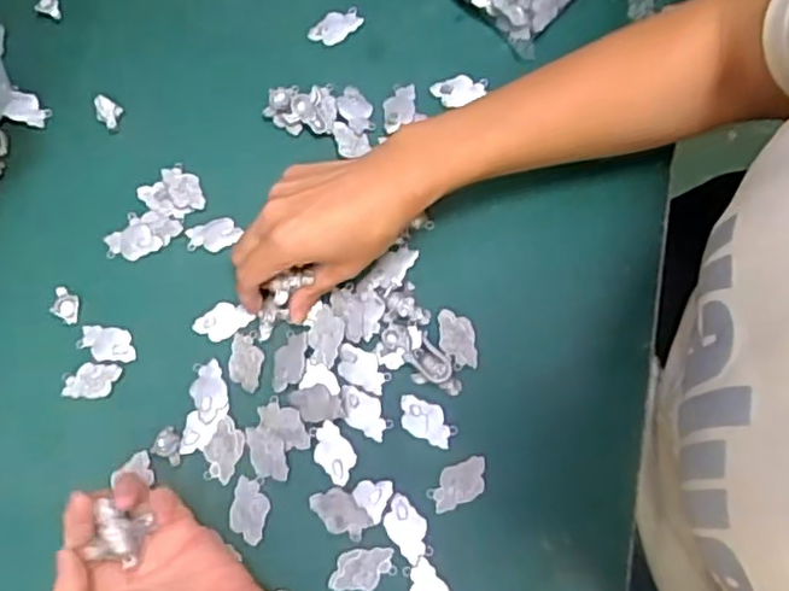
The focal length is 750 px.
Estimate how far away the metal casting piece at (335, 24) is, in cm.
54.0
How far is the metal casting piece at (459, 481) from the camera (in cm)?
43.5
